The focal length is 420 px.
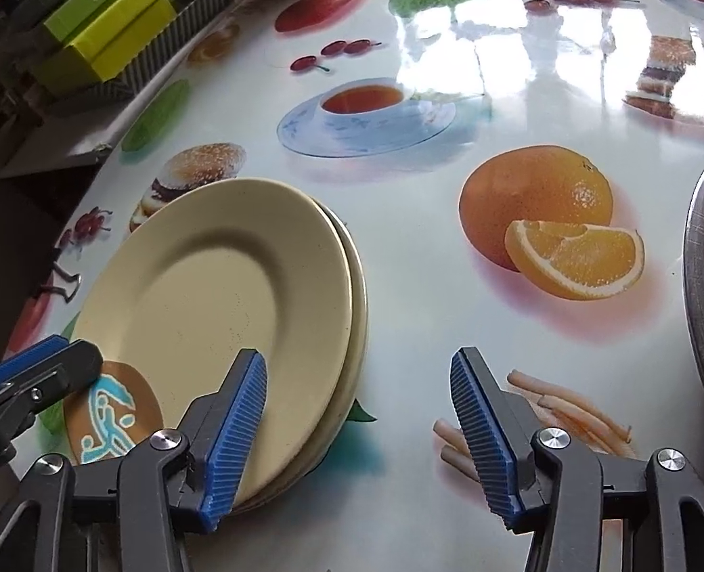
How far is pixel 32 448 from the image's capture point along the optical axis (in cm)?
20.2

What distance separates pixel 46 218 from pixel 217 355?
106.2 centimetres

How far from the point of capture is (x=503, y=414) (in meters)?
0.09

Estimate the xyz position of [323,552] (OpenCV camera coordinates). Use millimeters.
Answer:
(-10, 93, 124)

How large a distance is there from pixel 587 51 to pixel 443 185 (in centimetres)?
12.6

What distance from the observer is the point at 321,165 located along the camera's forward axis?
0.686ft

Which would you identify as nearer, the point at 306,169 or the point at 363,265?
the point at 363,265

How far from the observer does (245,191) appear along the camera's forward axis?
172mm

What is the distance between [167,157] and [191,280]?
0.16 meters

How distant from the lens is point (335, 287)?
135 mm

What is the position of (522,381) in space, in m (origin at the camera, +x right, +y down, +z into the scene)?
(0.056, 0.032, 0.127)

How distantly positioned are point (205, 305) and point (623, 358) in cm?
15.8

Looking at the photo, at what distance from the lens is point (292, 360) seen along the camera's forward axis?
13.3 centimetres

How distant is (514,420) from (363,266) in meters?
0.10

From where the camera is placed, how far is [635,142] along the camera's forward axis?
0.14 m

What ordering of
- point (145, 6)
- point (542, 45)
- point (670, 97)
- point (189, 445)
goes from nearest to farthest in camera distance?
point (189, 445) → point (670, 97) → point (542, 45) → point (145, 6)

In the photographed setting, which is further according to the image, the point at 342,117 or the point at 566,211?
the point at 342,117

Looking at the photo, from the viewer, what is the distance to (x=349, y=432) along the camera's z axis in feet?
0.47

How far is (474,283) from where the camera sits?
0.15 meters

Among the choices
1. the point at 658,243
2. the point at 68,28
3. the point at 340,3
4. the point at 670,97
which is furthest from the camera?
the point at 68,28

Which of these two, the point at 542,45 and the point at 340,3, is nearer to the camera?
the point at 542,45

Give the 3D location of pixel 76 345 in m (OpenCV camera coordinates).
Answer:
(-0.119, 0.029, 0.151)

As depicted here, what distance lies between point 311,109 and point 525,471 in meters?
0.23
